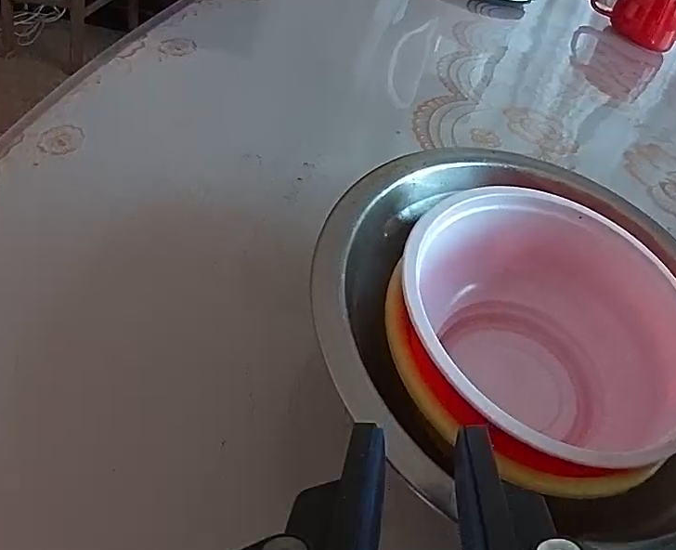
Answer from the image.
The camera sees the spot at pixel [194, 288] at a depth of 218mm.
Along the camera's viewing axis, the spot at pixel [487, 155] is 226mm out.
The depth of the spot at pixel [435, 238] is 184mm.
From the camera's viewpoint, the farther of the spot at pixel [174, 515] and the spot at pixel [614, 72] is the spot at pixel [614, 72].
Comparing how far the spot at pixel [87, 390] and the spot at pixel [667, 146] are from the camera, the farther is the spot at pixel [667, 146].
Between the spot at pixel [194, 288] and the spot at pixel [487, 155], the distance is 129mm.
